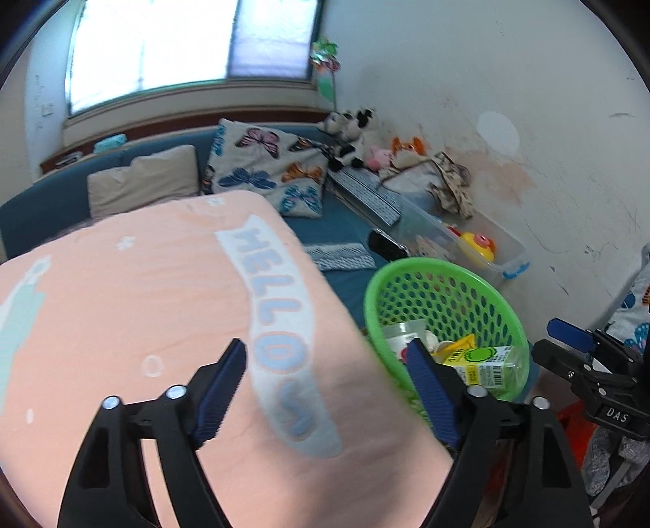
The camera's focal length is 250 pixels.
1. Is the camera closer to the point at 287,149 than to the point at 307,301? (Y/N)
N
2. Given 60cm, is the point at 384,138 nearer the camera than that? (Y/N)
N
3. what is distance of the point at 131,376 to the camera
roughly 19.2cm
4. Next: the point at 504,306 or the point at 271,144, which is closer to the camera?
the point at 504,306
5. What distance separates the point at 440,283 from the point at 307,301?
roughly 24.9cm
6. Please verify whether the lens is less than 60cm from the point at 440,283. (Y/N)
Y
